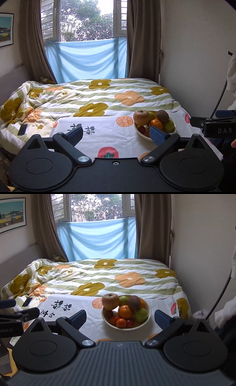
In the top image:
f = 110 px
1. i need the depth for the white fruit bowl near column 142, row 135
Roughly 0.398 m.
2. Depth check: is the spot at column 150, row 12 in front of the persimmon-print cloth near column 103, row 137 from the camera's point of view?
No.
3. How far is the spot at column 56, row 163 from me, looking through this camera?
Roughly 0.052 m.
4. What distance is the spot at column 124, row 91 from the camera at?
Roughly 1.185 m.
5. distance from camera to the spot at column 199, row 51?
Roughly 0.726 m.
